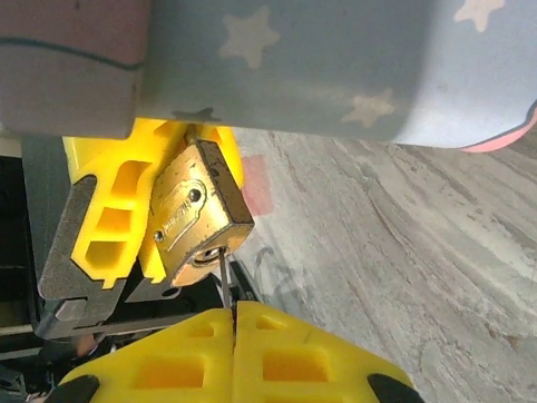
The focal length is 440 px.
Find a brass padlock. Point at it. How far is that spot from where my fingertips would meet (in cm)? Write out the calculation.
Where the fingertips would meet: at (232, 327), depth ≈ 9.3 cm
Brass padlock: at (199, 215), depth ≈ 10.4 cm
Ahead = object depth - fingertip depth = 10.4 - 9.3 = 1.1 cm
Right of the fingertips ≈ -0.8 cm
Down from the fingertips ≈ -2.3 cm
Straight-line distance = √(ahead² + right² + down²) = √(1.1² + (-0.8)² + (-2.3)²) = 2.7 cm
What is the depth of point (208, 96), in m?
0.070
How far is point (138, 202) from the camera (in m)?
0.118
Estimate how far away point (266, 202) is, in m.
0.349
